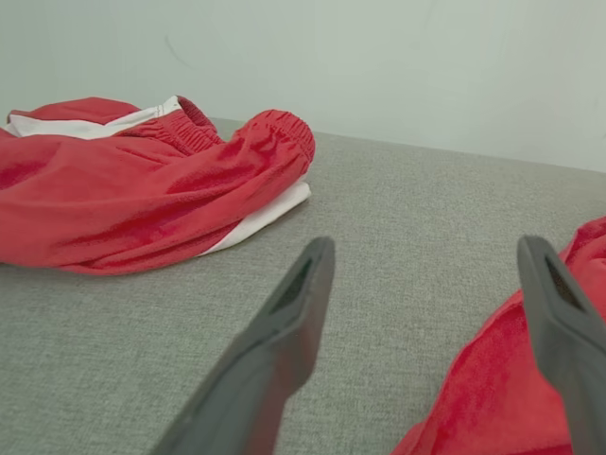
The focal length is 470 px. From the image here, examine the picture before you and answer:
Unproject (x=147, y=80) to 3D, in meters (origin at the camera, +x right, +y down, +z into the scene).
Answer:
(-0.189, -0.183, 0.621)

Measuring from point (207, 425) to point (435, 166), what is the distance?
33.4cm

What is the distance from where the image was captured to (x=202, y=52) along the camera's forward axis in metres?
0.589

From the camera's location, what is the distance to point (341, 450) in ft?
0.584

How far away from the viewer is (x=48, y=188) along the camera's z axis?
0.253 metres

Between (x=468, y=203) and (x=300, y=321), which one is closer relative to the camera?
(x=300, y=321)

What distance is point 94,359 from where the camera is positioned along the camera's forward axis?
217mm

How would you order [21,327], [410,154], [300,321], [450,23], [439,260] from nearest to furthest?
1. [300,321]
2. [21,327]
3. [439,260]
4. [410,154]
5. [450,23]

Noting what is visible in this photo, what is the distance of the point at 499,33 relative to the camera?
0.498 metres

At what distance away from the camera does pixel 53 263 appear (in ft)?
0.800

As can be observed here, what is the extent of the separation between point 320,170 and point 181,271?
138mm

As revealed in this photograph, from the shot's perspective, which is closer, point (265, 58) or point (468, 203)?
point (468, 203)

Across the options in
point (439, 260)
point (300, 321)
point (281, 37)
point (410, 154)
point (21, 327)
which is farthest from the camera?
point (281, 37)

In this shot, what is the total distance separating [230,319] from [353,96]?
16.20 inches

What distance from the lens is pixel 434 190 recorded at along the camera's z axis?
1.087ft

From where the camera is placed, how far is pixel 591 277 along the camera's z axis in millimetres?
199

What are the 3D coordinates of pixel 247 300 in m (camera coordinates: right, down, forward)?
(-0.026, 0.035, 0.239)

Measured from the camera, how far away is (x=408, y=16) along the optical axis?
0.513 m

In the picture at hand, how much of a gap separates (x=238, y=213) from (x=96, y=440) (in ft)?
0.387

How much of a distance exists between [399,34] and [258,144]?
34.2 cm

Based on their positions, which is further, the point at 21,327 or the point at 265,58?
the point at 265,58

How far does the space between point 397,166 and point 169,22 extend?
367 millimetres

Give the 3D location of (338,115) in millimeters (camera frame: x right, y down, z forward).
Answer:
(44, -143, 591)
